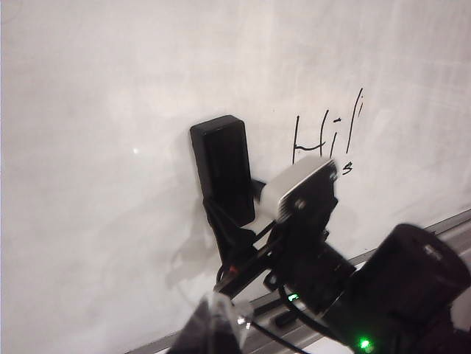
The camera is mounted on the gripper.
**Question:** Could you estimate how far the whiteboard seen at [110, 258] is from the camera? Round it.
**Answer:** Roughly 34 centimetres from the viewpoint.

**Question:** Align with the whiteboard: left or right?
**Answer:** My answer: left.

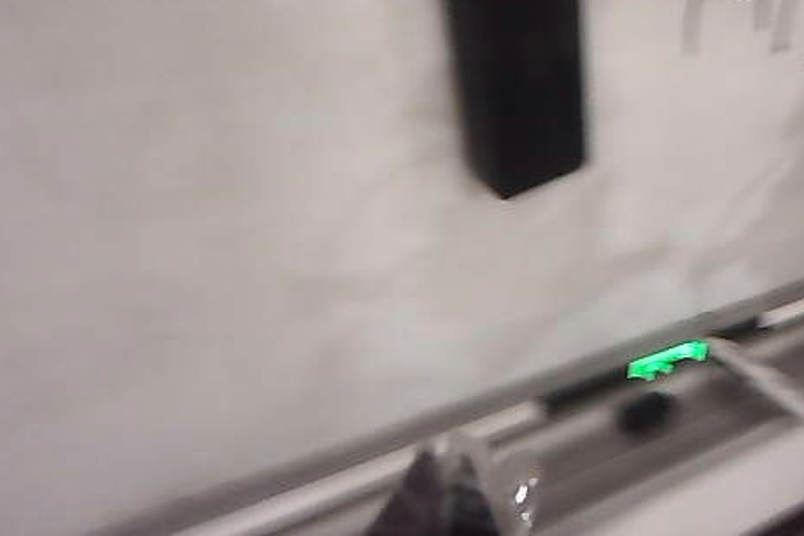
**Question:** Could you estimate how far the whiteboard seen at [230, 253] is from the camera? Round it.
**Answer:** Roughly 33 centimetres from the viewpoint.

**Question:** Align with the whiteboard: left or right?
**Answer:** My answer: left.

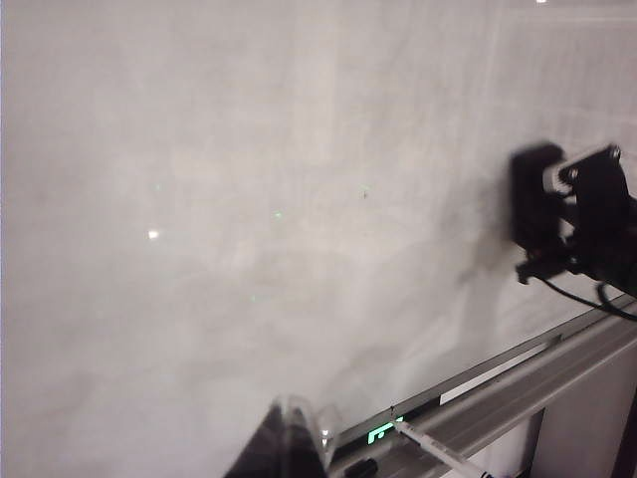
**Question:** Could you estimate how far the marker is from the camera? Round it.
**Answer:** Roughly 46 centimetres from the viewpoint.

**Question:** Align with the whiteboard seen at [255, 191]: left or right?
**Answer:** My answer: left.

